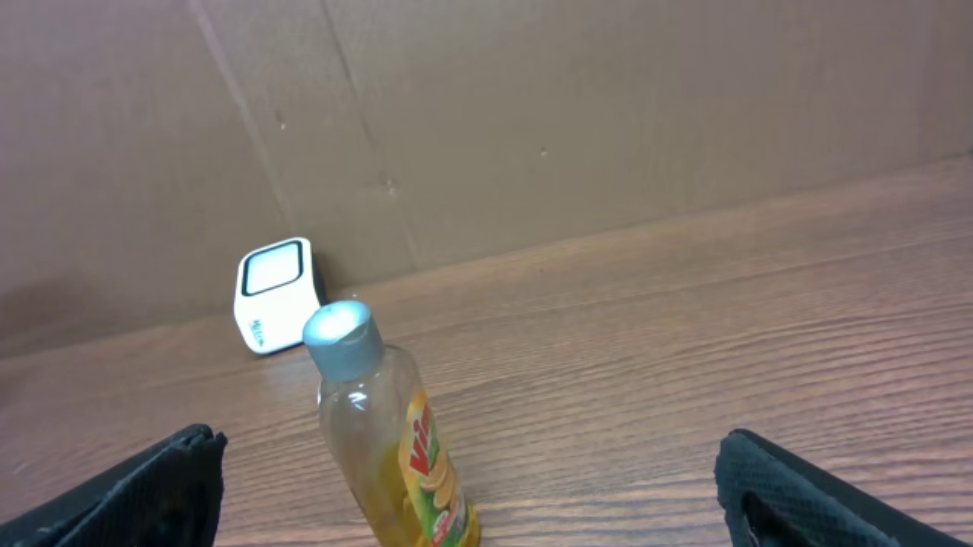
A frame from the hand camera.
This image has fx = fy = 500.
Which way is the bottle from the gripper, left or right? left
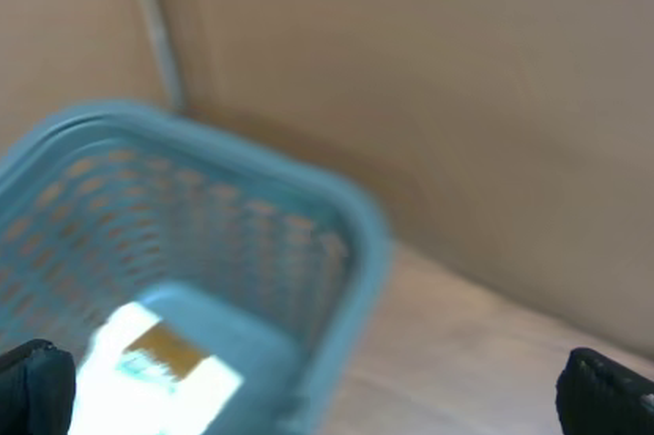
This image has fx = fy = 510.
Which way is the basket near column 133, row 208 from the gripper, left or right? left
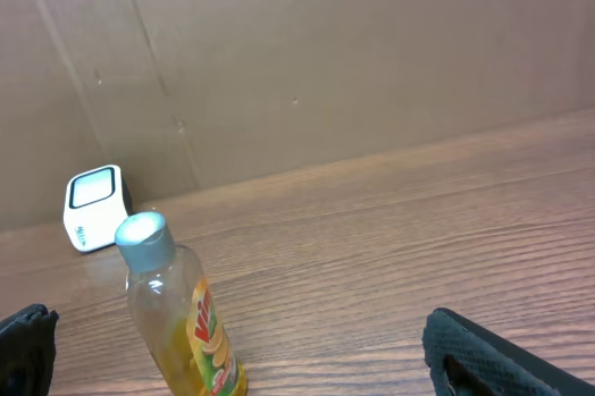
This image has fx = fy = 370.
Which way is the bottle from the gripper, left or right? left
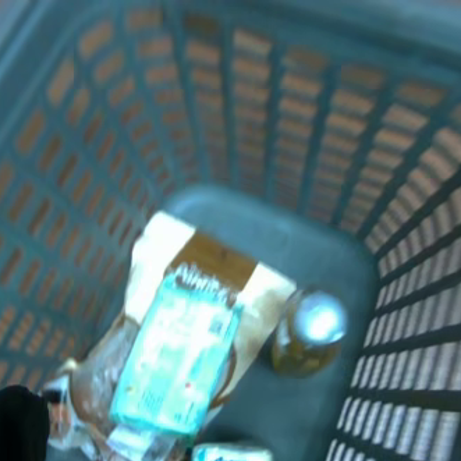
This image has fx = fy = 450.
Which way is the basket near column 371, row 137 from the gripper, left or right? right
